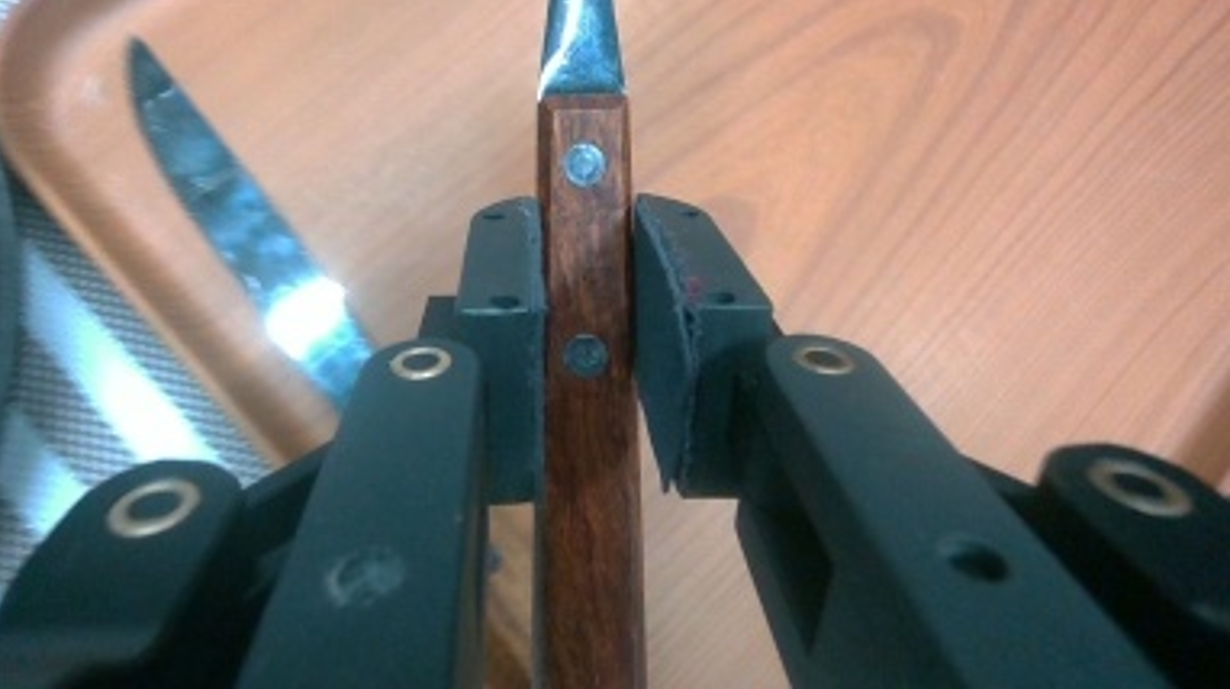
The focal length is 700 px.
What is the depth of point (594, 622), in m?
0.098
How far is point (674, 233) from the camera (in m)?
0.102
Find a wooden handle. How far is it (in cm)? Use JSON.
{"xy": [584, 400], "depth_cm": 10.2}
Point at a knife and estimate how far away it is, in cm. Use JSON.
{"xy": [236, 243], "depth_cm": 18.4}
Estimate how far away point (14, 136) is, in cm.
18.0
